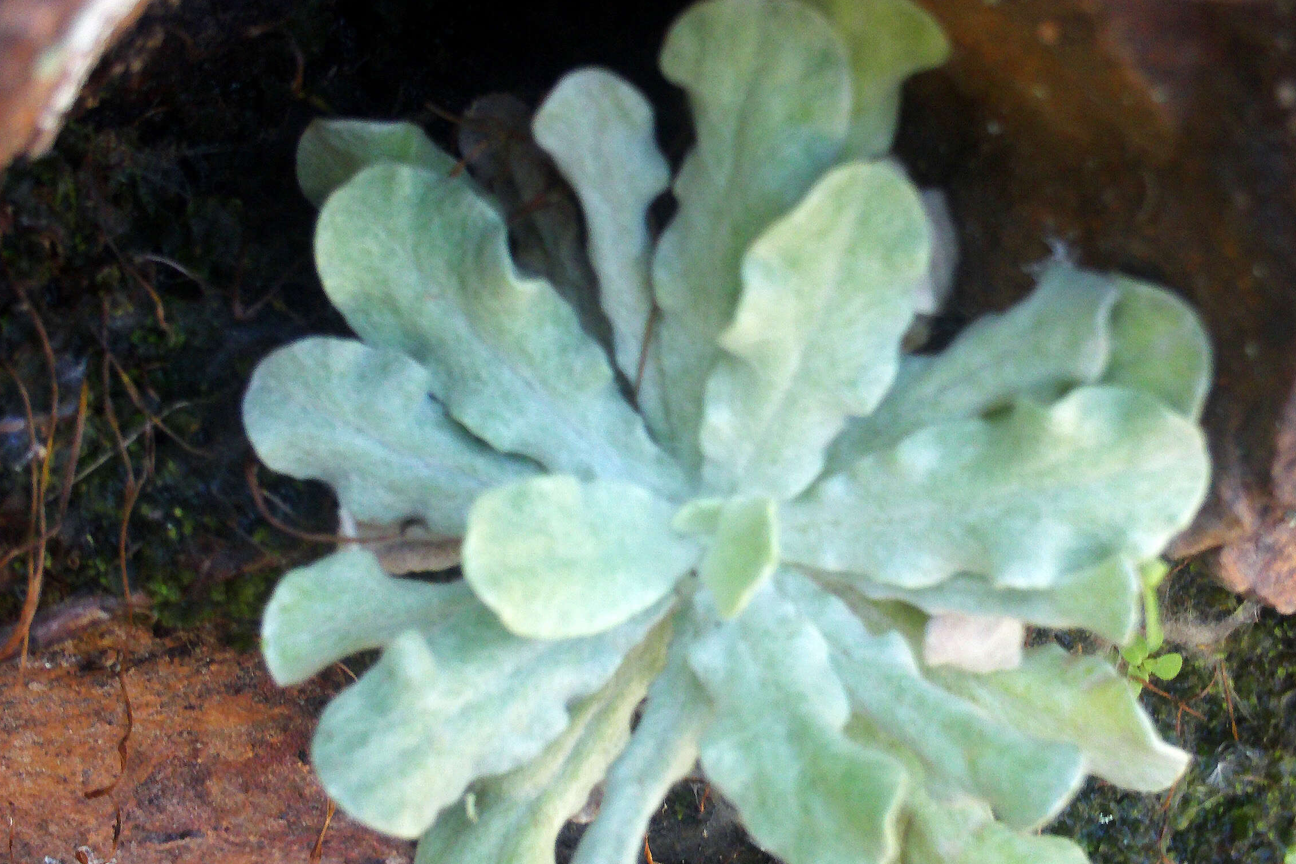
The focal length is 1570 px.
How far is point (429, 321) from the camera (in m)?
0.165
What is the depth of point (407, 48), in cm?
18.9
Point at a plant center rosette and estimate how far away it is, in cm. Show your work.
Pixel: (718, 493)
Edge pixels: (324, 281), (1178, 755)
Size in the image = √((1178 - 324)² + (755 - 281)²) = 977 px
Physical size ≈ 9.9 cm
Distance from the camera = focal length × physical size / size in the image = 1570 × 9.9 / 977 = 15.9 cm
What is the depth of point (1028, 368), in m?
0.156
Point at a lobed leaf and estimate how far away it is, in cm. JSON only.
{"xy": [736, 175], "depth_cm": 15.1}
